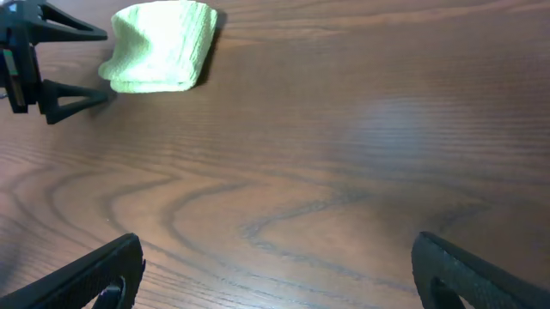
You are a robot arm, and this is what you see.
Gripper needs to face the cloth seen at (163, 29). What's the shift across and up/down? In centimetres, please. left 14.2; up 6.8
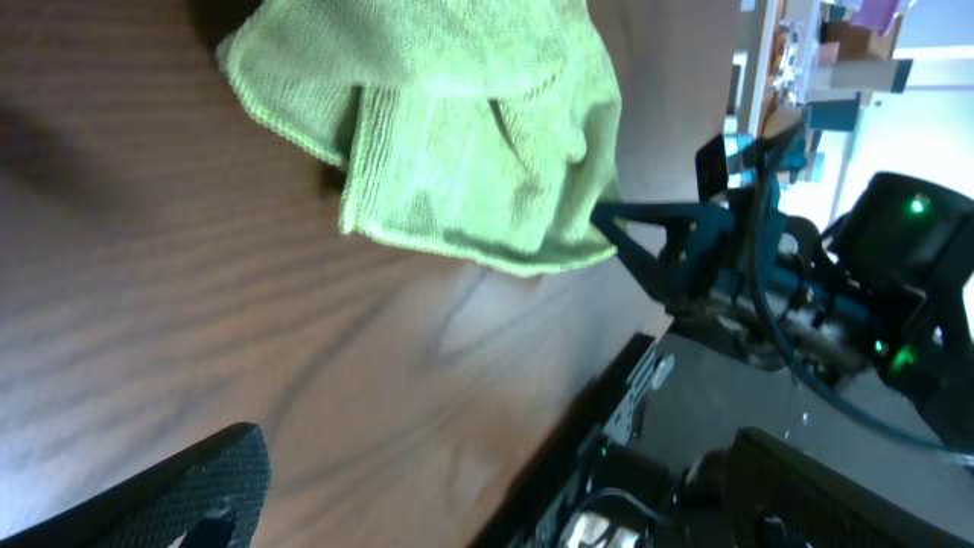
Gripper needs to face the cloth seen at (414, 119). What's the shift across and up/down? In centimetres, please. left 2.8; up 4.3
